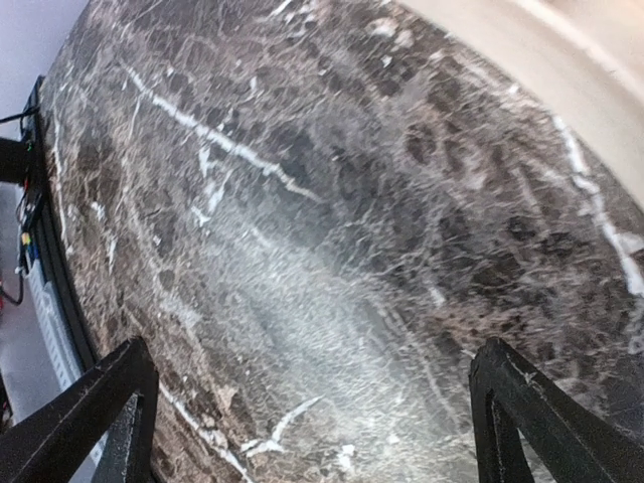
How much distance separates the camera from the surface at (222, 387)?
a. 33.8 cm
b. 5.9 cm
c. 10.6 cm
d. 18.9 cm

d.

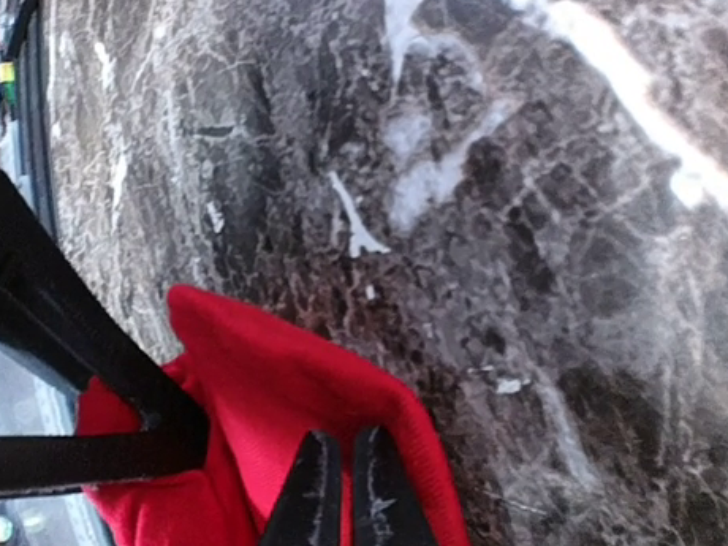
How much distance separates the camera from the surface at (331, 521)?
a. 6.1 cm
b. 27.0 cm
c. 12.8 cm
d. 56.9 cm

a.

